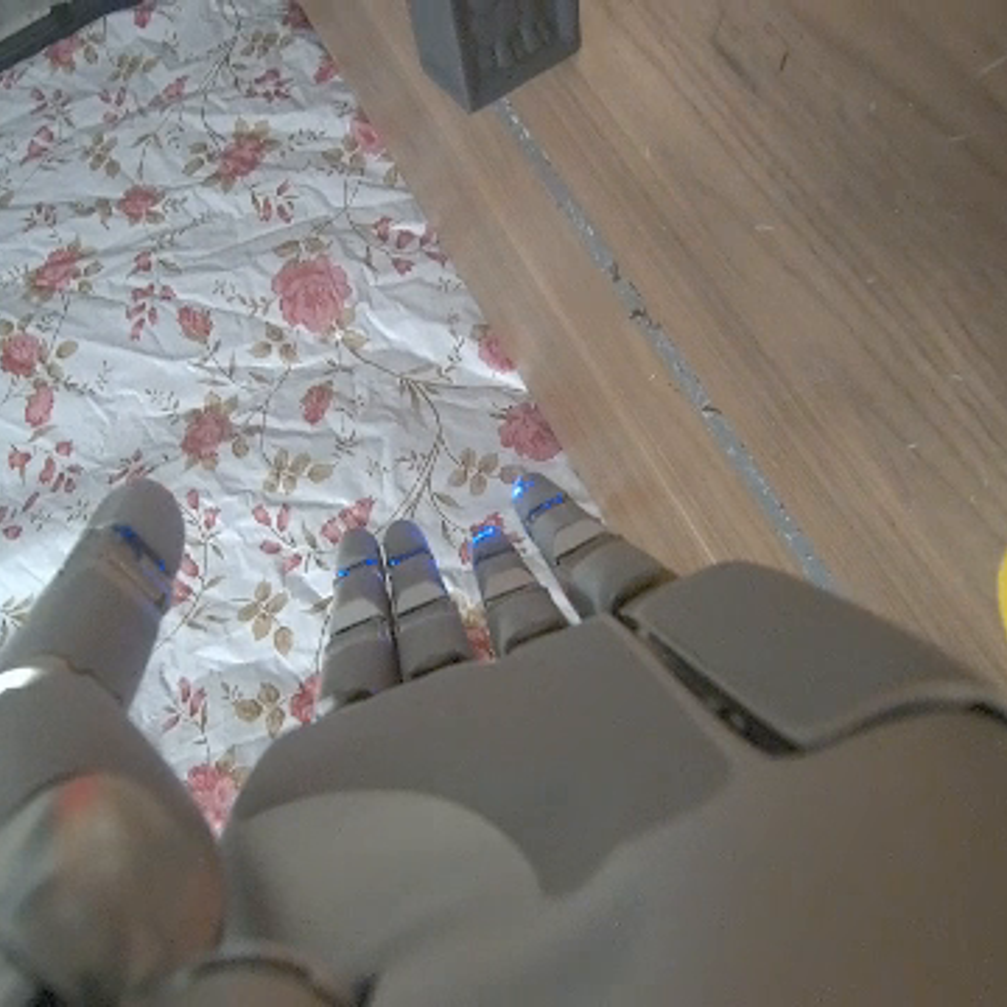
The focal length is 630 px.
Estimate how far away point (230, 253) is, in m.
0.680
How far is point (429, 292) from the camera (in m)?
0.636
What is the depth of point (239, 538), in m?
0.589
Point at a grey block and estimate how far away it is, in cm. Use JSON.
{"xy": [493, 43], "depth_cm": 25.0}
